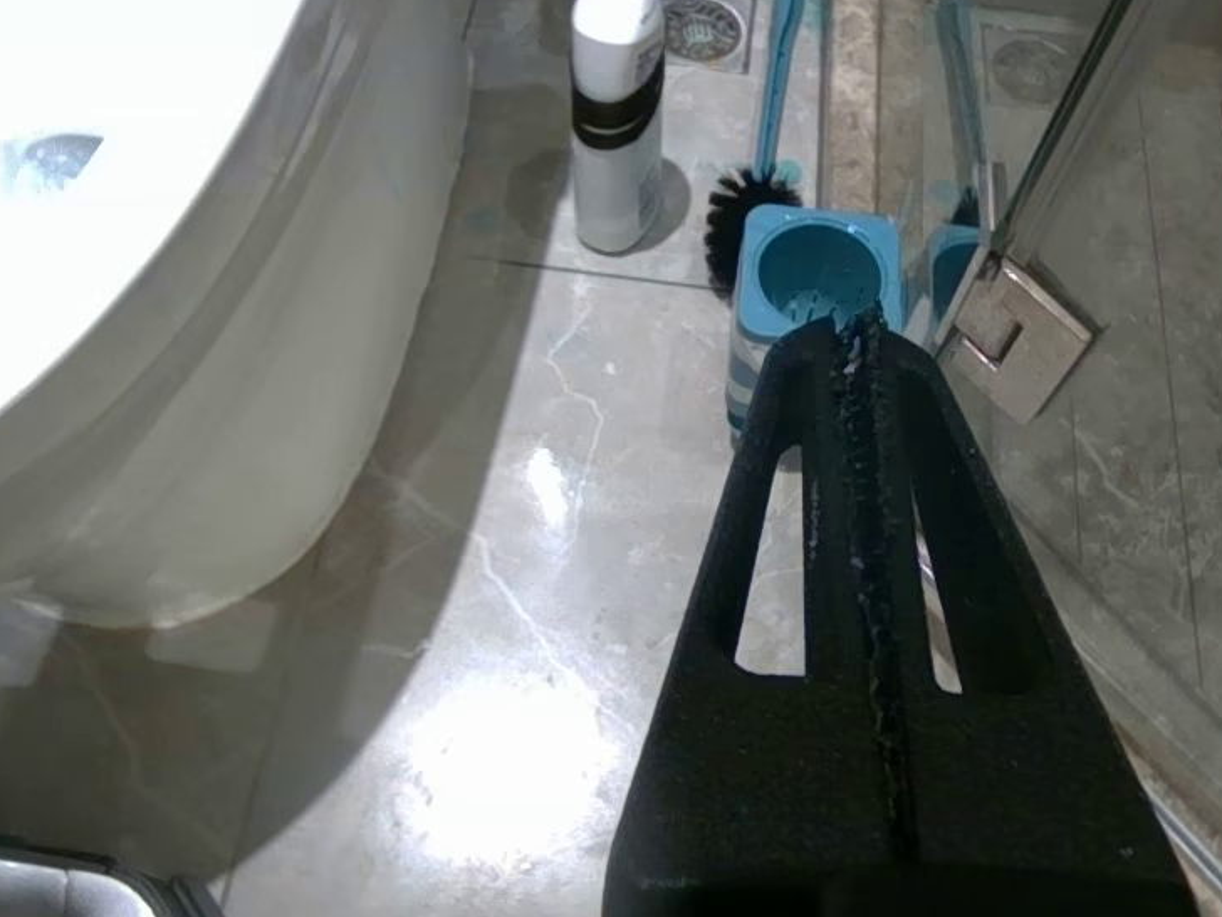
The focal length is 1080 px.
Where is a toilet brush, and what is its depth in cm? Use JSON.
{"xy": [761, 141], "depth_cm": 91.9}
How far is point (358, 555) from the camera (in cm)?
73.2
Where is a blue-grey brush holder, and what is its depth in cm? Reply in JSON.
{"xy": [818, 282], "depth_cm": 72.7}
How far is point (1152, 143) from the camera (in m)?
0.42
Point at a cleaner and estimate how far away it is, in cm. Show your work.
Location: (616, 89)
Opposite edges: (571, 88), (662, 88)
Span in pixels = 662 - 571 = 91 px
True span ~ 6.2 cm
Depth = focal length * true span / span in pixels = 1080 * 6.2 / 91 = 73.6 cm
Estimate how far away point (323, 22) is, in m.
0.45
